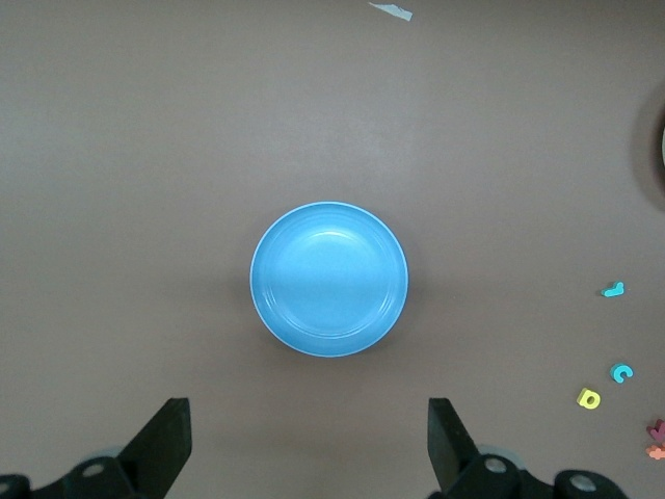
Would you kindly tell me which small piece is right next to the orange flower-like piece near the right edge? A dark pink or reddish piece is right next to the orange one.
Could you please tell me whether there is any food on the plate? No, the plate is empty.
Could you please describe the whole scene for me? A round blue plate sits near the middle of a plain grey-brown surface, with several small colourful pieces scattered towards the right. Two black gripper fingers reach in from the bottom, and a small pale scrap lies at the top edge.
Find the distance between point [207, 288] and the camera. about 53.0 cm
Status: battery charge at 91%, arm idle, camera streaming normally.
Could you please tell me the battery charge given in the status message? The battery charge is 91%.
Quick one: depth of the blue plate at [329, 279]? about 52.2 cm
